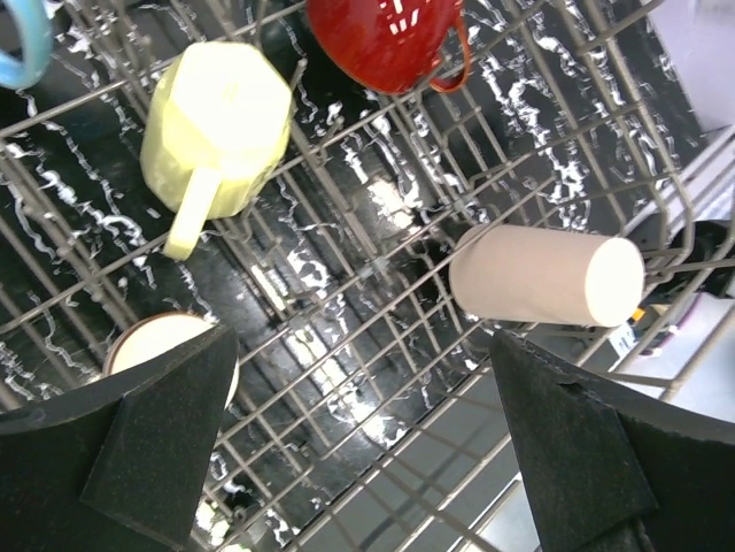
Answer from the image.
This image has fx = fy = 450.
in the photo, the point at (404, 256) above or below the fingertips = above
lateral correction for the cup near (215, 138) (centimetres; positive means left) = +8
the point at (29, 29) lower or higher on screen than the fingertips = higher
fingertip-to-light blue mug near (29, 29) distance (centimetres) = 23
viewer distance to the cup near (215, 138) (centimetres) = 23
